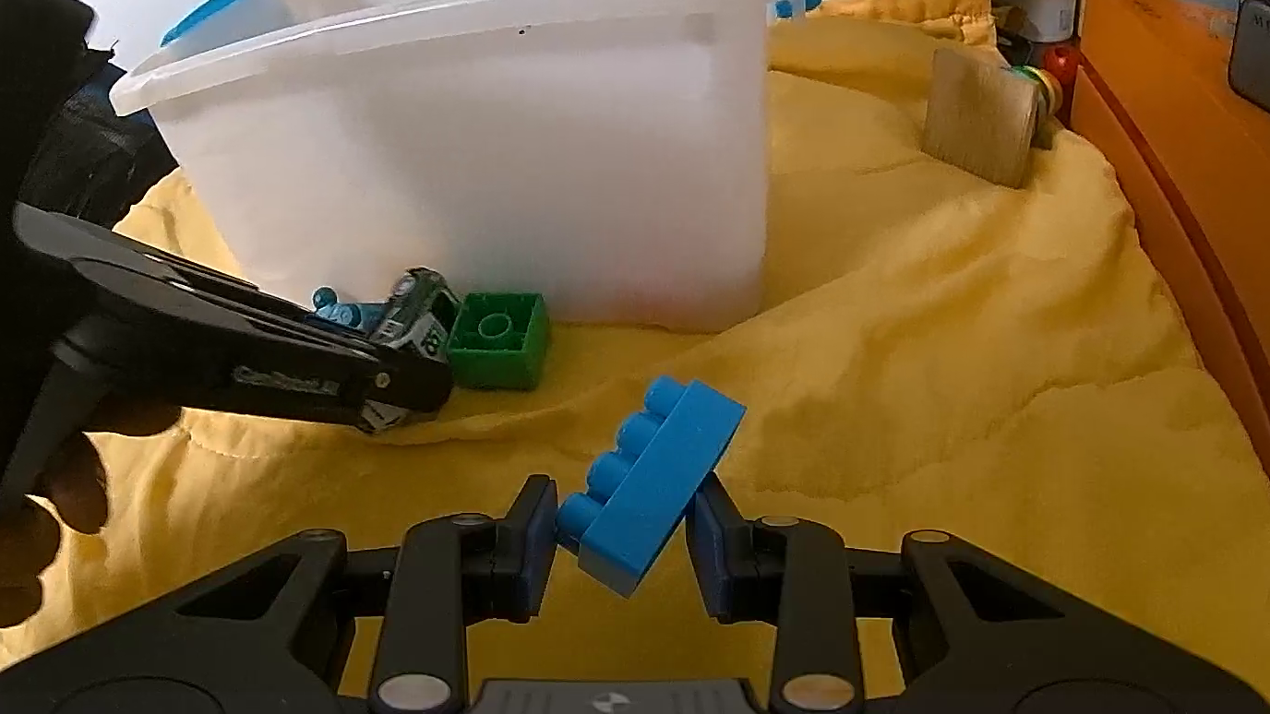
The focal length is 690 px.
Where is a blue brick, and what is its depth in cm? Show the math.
Pixel: (653, 477)
Opposite edges: (584, 569), (705, 384)
Span in pixels = √((705 − 584)² + (569 − 384)²) = 221 px
Physical span ≈ 4.6 cm
Depth = focal length × physical span ÷ span in pixels = 690 × 4.6 ÷ 221 = 14.4 cm
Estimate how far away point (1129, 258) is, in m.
0.22
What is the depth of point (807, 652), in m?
0.06
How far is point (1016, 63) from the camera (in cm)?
40.5
